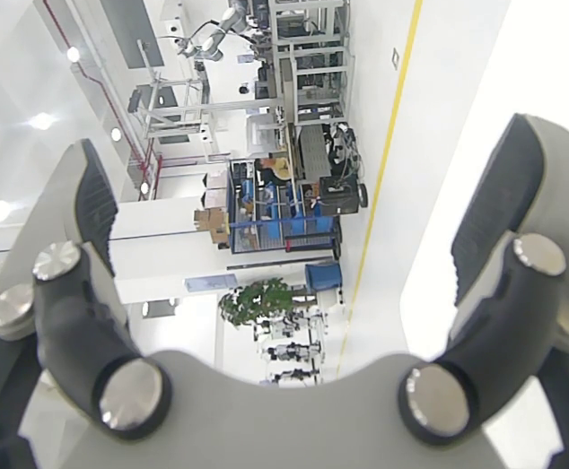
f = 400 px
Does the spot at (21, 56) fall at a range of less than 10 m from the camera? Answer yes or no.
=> yes
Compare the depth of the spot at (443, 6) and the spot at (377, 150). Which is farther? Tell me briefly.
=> Probably the spot at (377, 150).
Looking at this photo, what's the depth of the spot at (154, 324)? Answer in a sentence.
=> It's 7.70 m away.
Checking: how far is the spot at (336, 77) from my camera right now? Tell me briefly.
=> 4.12 m from the camera.
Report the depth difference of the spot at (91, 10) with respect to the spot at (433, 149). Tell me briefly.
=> Roughly 3.14 m farther from the camera.
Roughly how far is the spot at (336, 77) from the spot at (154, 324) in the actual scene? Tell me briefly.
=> Just about 5.52 m.
